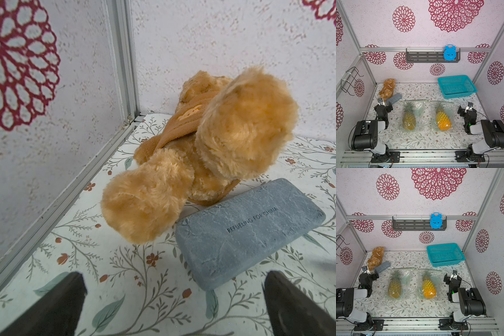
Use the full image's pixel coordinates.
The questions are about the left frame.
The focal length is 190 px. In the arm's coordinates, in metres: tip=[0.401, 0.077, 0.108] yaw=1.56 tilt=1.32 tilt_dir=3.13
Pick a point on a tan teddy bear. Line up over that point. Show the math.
Tan teddy bear: pixel (230, 135)
Going straight down, the gripper lands at: (179, 334)
Error right in the image ~ 0.030 m
Error up in the image ~ 0.062 m
Image right, in the arm's axes = (cos(yaw), sin(yaw)) = (cos(1.56), sin(1.56)) = (0.011, 1.000)
Image up, in the arm's axes = (-sin(yaw), cos(yaw)) = (-1.000, 0.011)
Move = error right * image right + error up * image up = 0.030 * (0.011, 1.000) + 0.062 * (-1.000, 0.011) = (-0.062, 0.031) m
New position = tip + move = (0.401, 0.077) + (-0.062, 0.031) = (0.339, 0.108) m
Length of the move = sqrt((-0.062)**2 + 0.031**2) = 0.069 m
Lined up before the move (within 0.02 m)? 0.069 >= 0.02, so no
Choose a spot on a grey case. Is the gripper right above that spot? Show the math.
Grey case: pixel (245, 228)
Going straight down, the gripper lands at: (179, 334)
Error right in the image ~ 0.067 m
Error up in the image ~ 0.075 m
Image right, in the arm's axes = (cos(yaw), sin(yaw)) = (cos(1.56), sin(1.56)) = (0.011, 1.000)
Image up, in the arm's axes = (-sin(yaw), cos(yaw)) = (-1.000, 0.011)
Move = error right * image right + error up * image up = 0.067 * (0.011, 1.000) + 0.075 * (-1.000, 0.011) = (-0.074, 0.068) m
New position = tip + move = (0.401, 0.077) + (-0.074, 0.068) = (0.327, 0.145) m
Length of the move = sqrt((-0.074)**2 + 0.068**2) = 0.100 m
Lined up (within 0.02 m)? 0.100 >= 0.02, so no
